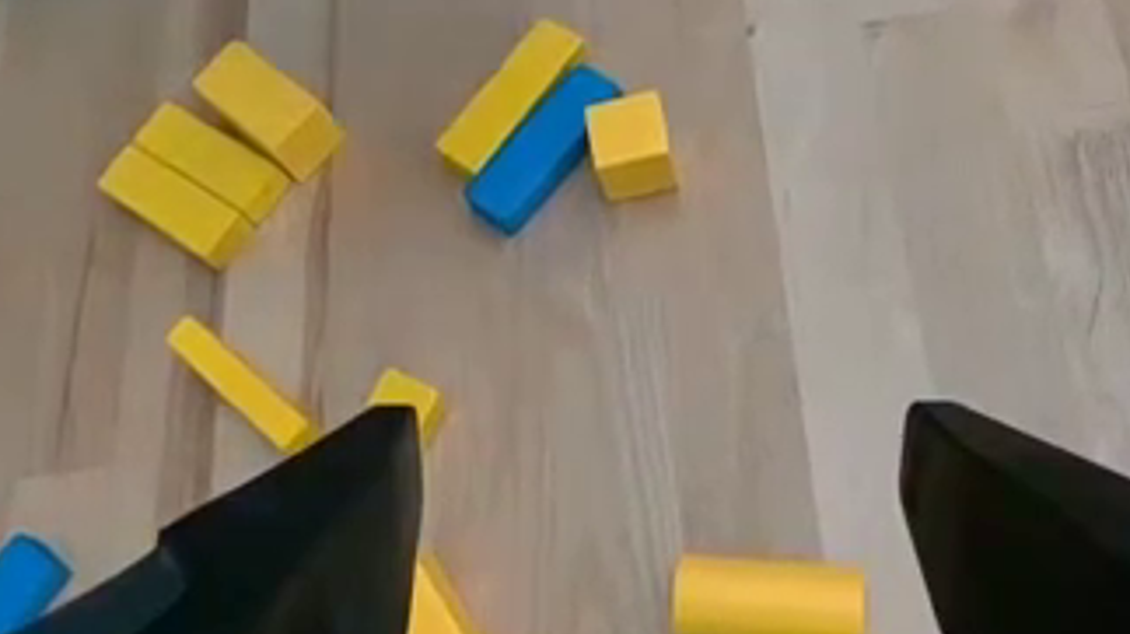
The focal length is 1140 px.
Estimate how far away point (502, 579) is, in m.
0.409
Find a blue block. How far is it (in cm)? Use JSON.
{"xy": [544, 148], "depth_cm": 46.2}
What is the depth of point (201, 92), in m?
0.500
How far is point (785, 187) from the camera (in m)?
0.447
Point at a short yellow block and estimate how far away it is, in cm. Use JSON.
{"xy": [141, 183], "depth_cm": 50.3}
